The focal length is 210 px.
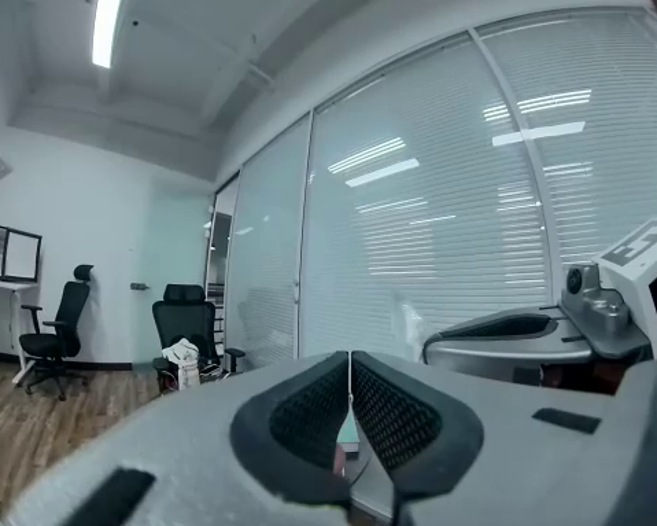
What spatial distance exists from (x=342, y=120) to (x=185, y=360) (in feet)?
4.568

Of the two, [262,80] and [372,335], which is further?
[262,80]

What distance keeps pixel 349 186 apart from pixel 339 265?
397 mm

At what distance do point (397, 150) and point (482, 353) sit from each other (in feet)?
3.048

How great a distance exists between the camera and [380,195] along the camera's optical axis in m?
0.850

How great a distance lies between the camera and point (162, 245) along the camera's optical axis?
216.8 centimetres

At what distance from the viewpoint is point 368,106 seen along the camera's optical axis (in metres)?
0.948

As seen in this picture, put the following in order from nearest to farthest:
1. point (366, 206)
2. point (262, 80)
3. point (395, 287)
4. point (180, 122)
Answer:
point (395, 287) → point (366, 206) → point (262, 80) → point (180, 122)

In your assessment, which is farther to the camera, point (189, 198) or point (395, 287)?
point (189, 198)

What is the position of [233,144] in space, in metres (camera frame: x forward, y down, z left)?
(2.390, -1.532, 1.274)

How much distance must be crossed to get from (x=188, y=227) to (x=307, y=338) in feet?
7.609

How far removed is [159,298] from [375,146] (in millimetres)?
2736

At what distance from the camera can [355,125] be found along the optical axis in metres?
0.990

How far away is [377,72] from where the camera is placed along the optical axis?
90.8 centimetres

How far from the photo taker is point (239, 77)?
186.1 centimetres

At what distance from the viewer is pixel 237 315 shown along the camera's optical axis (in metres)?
1.619

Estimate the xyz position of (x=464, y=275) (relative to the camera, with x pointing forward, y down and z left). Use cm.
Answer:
(60.0, 4.6, -44.5)

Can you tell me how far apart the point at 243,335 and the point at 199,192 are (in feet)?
6.849

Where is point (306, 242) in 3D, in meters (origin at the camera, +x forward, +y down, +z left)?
(1.131, -0.113, 0.121)

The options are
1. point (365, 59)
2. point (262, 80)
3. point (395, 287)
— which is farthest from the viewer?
point (262, 80)

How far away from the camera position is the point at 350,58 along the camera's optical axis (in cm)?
111.1

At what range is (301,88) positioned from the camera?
1479mm

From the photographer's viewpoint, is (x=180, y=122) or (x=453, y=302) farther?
(x=180, y=122)
